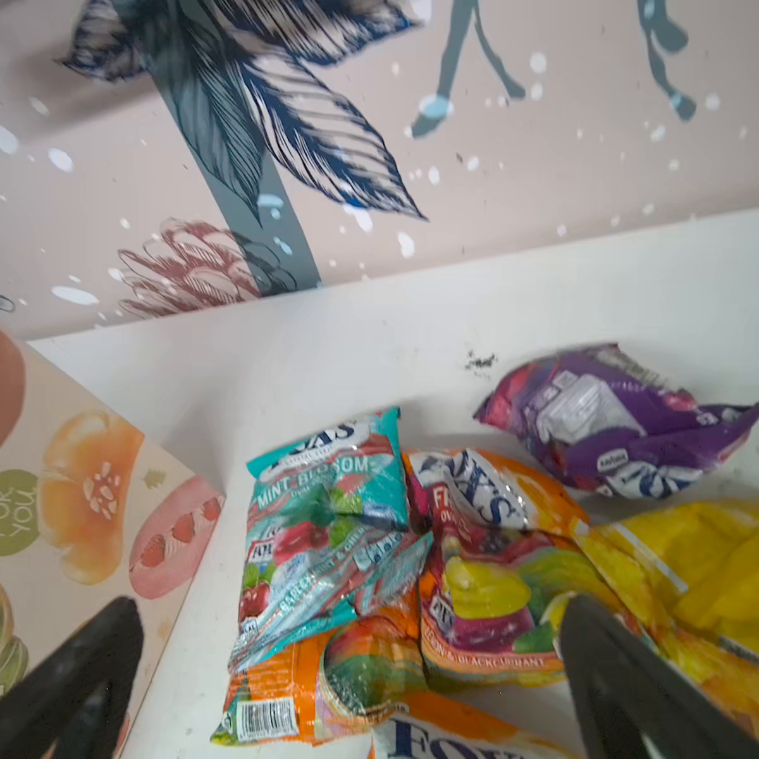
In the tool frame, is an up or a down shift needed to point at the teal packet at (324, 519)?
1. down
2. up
1. down
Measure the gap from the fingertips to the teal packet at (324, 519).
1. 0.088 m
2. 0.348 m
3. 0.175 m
3. 0.175 m
